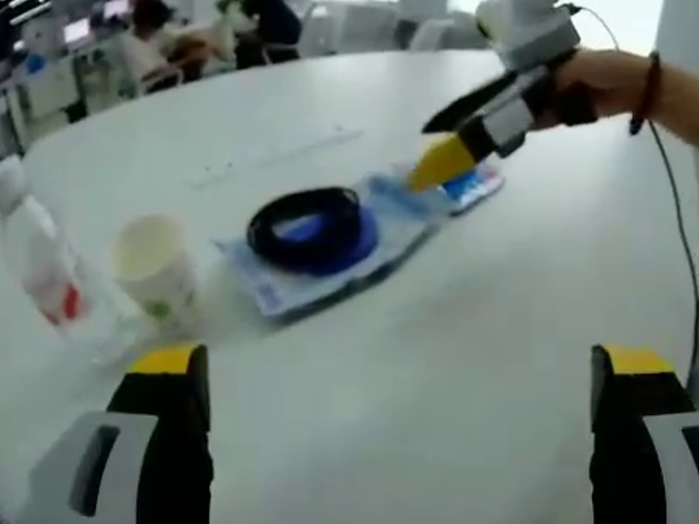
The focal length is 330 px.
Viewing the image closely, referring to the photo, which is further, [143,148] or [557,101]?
[143,148]

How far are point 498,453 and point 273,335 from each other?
0.18m

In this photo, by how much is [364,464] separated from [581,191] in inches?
18.42

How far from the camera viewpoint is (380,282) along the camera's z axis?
290mm

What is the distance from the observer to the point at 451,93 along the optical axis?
2.280ft

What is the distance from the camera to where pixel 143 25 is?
1.29 metres

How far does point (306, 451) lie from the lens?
188 millimetres

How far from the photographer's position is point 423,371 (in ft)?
0.75

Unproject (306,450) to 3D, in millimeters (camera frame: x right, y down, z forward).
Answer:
(-32, 123, 189)

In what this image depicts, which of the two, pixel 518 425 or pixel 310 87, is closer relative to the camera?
pixel 518 425

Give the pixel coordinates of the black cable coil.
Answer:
[304, 224]

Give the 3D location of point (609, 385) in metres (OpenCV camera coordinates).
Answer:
(0.074, 0.041, 0.070)

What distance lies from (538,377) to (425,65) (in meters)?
1.02

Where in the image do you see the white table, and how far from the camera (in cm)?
[447, 358], 23.6 cm

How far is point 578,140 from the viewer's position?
0.55 m

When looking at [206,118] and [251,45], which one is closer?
[206,118]

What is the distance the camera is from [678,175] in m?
0.47

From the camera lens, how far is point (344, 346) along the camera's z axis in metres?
0.24

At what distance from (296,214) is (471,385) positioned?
0.23 m
